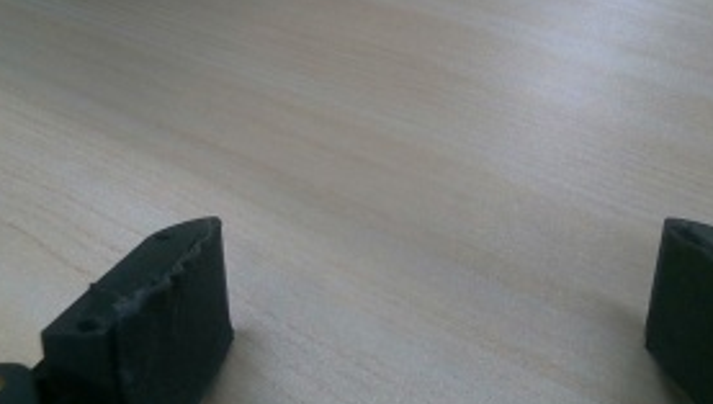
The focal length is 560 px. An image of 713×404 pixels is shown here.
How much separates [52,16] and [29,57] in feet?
0.069

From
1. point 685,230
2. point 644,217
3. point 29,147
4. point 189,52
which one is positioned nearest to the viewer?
point 685,230

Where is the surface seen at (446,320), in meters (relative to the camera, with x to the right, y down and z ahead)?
(0.017, 0.022, 0.104)

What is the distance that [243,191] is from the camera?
0.415 ft

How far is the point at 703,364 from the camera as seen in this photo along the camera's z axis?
0.073 m

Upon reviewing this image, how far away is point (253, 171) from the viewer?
13.1 centimetres

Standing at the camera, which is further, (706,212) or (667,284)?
(706,212)

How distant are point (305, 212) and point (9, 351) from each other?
60 mm

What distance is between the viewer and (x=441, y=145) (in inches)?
5.28

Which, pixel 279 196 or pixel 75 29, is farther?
pixel 75 29

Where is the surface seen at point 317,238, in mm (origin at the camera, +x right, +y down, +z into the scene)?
(-8, 8, 118)

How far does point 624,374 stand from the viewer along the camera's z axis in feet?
0.314

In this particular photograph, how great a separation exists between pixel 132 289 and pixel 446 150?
0.085 m

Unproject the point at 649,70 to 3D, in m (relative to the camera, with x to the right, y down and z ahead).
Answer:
(0.081, -0.036, 0.150)

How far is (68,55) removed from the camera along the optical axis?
0.162 metres

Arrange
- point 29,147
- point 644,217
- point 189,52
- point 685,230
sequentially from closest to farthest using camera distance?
point 685,230 < point 644,217 < point 29,147 < point 189,52

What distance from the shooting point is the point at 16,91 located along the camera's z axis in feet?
0.501

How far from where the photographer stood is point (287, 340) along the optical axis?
0.337 feet

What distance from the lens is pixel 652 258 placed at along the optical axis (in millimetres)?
111

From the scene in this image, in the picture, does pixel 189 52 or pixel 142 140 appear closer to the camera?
pixel 142 140

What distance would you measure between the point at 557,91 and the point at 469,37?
0.106 ft

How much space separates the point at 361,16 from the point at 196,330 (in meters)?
0.122
